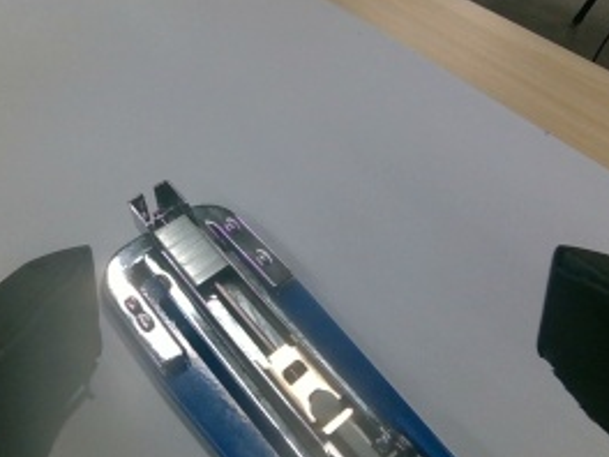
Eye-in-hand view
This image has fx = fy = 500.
(1) Need the camera-distance difference: pixel (5, 24) minus pixel (497, 448). Answer in centimeters. Return JSON.
Solution: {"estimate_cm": 11.6}
(2) How long would a straight line from pixel (388, 169) to pixel (520, 10) be, in centimeters? Return JSON.
Solution: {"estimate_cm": 167.6}
(3) I'm trying to tell which is farther from the camera, pixel (388, 169) or pixel (70, 448). Return JSON.
Solution: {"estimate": "pixel (388, 169)"}
(4) I'd like the distance from the camera to pixel (520, 10). Answer in centimeters. Return JSON.
Solution: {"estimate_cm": 162.1}
(5) So how far away from us is pixel (54, 354) in this picture, in centimeters? Return JSON.
Solution: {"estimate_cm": 7.1}
